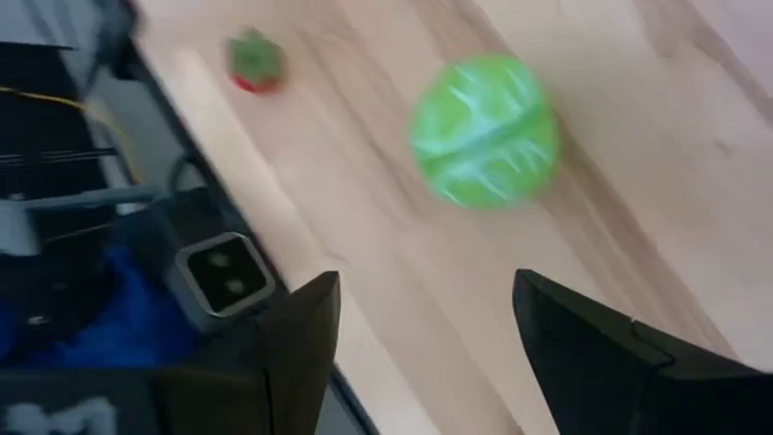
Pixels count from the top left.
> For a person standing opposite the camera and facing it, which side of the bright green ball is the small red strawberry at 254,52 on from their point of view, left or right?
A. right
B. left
A
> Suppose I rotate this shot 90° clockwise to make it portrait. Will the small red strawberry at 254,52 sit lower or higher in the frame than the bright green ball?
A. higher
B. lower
A
